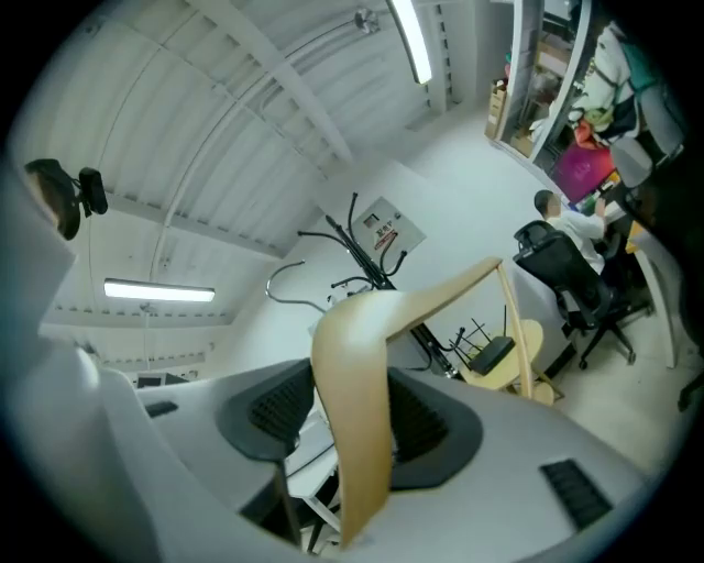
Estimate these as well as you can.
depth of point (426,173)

58.0 inches

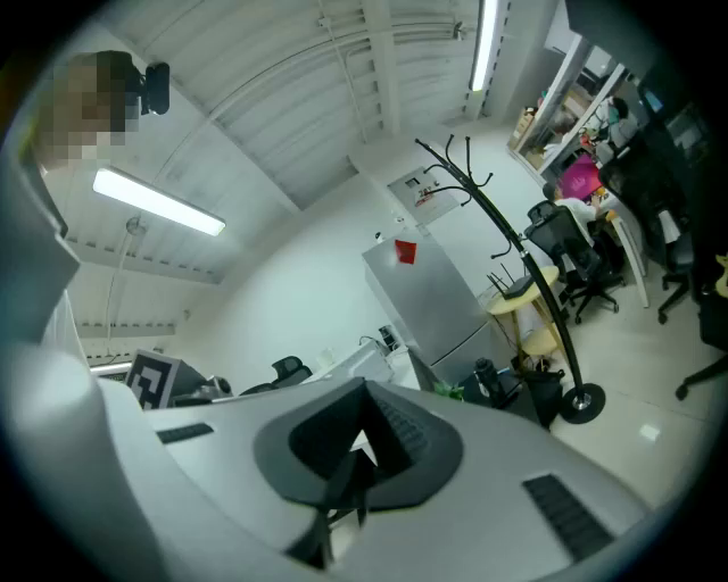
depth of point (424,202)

59.2 inches

